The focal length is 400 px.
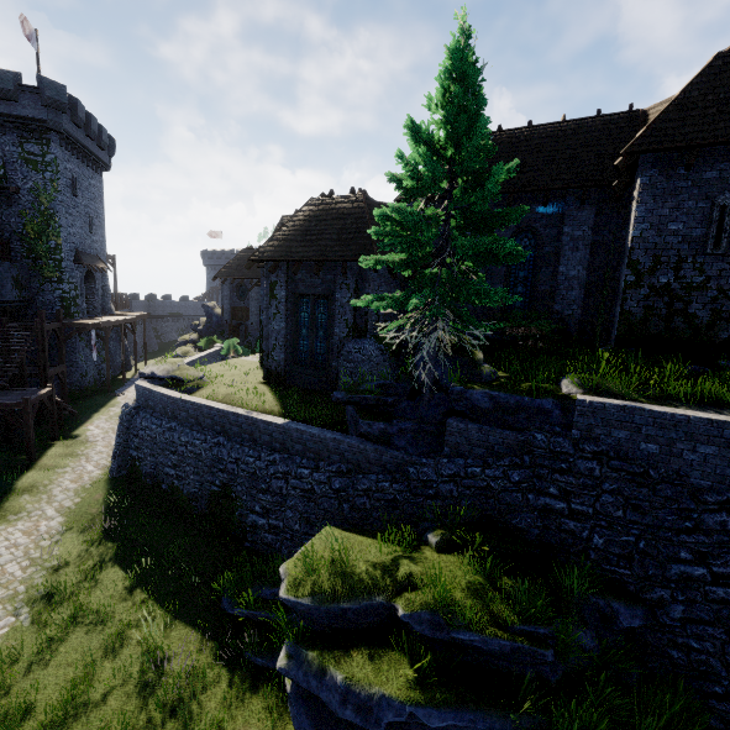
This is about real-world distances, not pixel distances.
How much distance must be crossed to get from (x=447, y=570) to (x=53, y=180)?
3783cm

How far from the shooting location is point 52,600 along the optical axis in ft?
39.0

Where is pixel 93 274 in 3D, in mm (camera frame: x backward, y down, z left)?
(-36918, -8300, 24952)

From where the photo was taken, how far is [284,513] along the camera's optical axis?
13.0m

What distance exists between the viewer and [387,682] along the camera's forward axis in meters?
6.64

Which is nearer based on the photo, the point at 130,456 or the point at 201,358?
the point at 130,456

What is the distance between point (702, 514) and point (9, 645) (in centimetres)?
1669

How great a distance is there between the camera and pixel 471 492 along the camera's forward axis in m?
10.1

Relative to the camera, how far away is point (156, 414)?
1731 centimetres

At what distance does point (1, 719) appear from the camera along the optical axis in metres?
8.64

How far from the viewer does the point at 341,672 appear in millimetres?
6878

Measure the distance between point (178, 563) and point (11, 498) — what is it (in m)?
9.20

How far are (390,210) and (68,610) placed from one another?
46.9 feet

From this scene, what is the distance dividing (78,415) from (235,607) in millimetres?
23475

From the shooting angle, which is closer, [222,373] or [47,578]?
[47,578]

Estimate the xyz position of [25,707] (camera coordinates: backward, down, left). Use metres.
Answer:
(-8.75, 7.38, 7.32)

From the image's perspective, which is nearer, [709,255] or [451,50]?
[451,50]

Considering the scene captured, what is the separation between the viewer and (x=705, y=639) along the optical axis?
304 inches

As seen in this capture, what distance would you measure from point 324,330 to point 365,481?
8.28 m

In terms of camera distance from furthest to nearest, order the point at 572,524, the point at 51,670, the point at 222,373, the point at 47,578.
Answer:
1. the point at 222,373
2. the point at 47,578
3. the point at 51,670
4. the point at 572,524

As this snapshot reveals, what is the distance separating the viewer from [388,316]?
18.3 meters

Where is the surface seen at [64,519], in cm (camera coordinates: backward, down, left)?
(-1586, 607, 1178)

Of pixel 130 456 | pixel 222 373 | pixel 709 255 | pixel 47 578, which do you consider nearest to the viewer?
pixel 709 255
